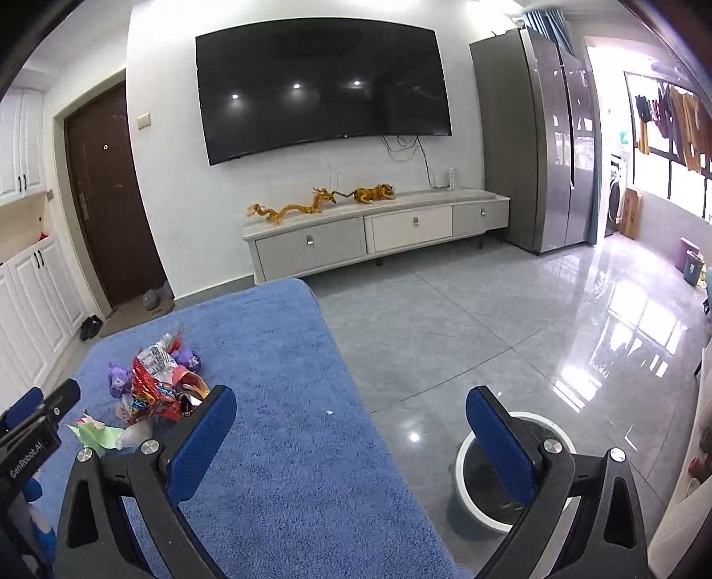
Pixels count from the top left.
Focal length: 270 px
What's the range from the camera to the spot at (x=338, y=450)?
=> 0.237 meters
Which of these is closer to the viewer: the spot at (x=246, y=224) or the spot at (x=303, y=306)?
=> the spot at (x=303, y=306)
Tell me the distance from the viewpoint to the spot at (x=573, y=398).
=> 0.679 meters
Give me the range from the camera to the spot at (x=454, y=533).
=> 0.446 meters
